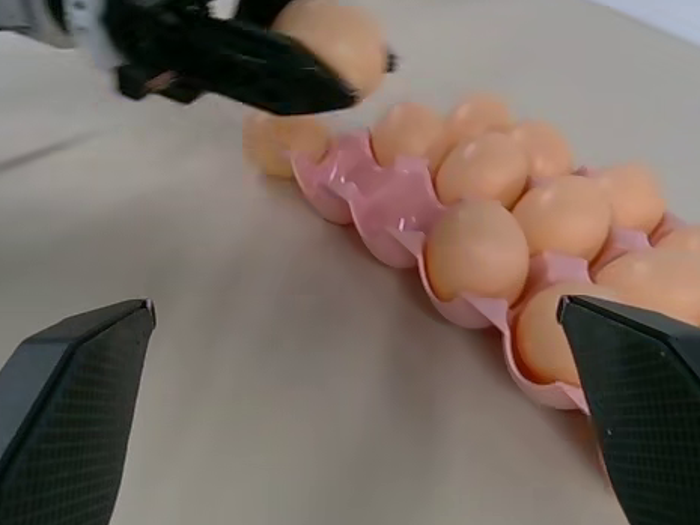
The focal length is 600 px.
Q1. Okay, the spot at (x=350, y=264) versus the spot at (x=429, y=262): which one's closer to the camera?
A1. spot at (x=429, y=262)

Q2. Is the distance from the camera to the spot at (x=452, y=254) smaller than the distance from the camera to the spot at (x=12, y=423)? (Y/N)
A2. N

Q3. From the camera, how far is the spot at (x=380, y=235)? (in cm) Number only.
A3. 25.9

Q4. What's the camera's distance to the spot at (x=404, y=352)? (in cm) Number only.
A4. 24.2

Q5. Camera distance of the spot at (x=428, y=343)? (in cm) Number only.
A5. 24.8

